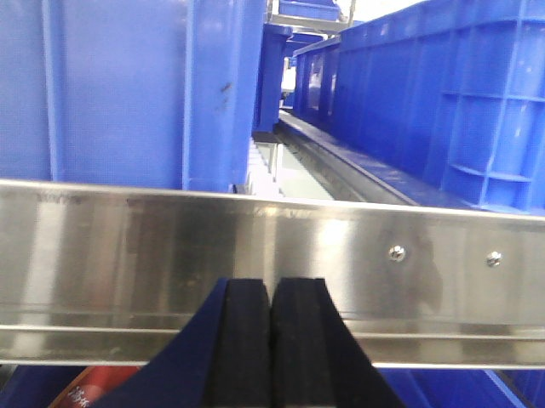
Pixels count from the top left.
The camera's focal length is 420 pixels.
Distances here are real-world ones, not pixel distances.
Distance (point (447, 41), point (112, 263)): 0.30 m.
point (135, 337) camera depth: 0.23 m.
nearer the camera, point (447, 41) or point (169, 116): Point (169, 116).
depth order point (530, 150) vs point (112, 263) - farther: Point (530, 150).
point (335, 96) camera range: 0.66 m.
point (232, 77) distance from lens: 0.23 m.
